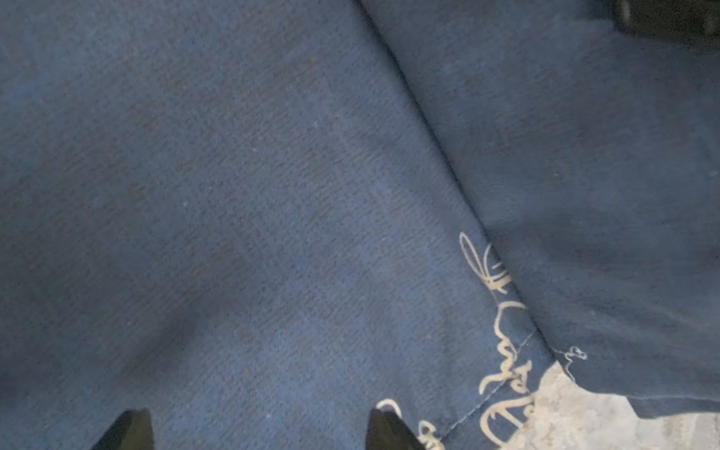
the pillowcase at x=199, y=188 depth value	0.13 m
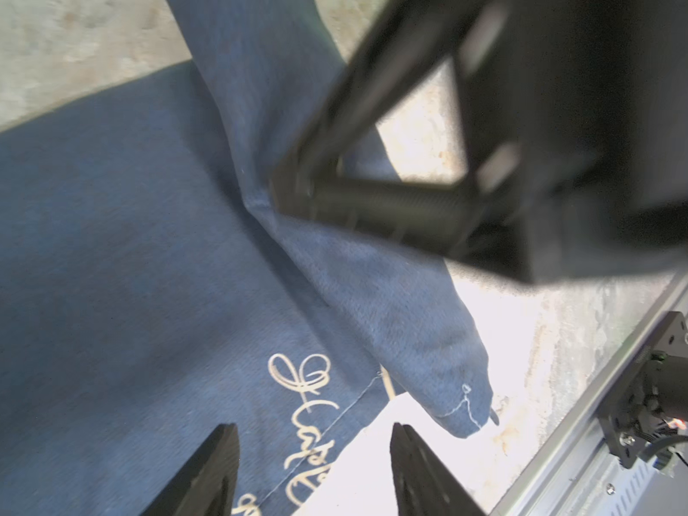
pixel x=26, y=357 depth value	0.11 m
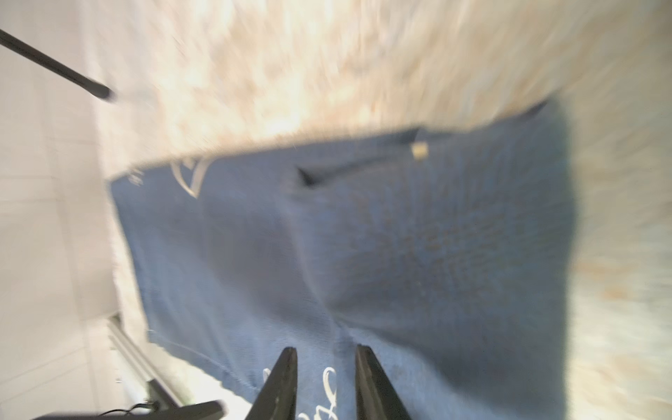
pixel x=588, y=172 depth value	0.10 m
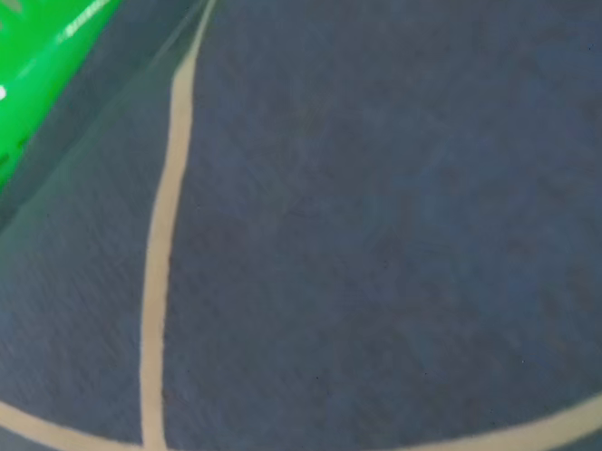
pixel x=50, y=139 depth value	0.16 m
